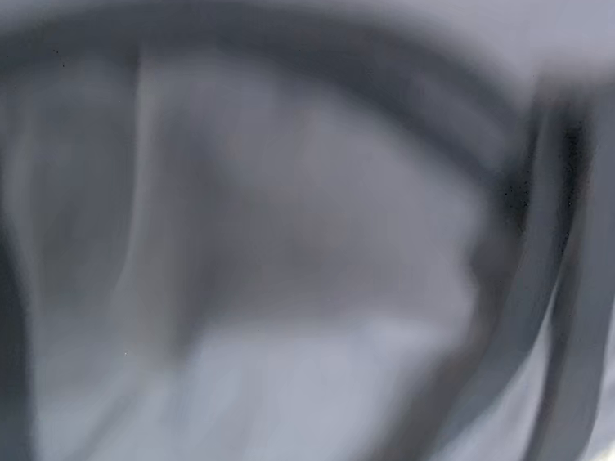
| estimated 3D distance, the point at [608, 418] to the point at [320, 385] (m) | 0.107 |
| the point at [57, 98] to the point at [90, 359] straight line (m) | 0.083 |
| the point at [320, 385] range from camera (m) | 0.195 |
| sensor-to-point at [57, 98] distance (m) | 0.219 |
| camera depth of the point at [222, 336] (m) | 0.202 |
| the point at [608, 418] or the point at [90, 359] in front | point at [608, 418] |
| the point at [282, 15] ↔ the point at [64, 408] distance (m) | 0.147 |
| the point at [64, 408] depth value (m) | 0.207 |
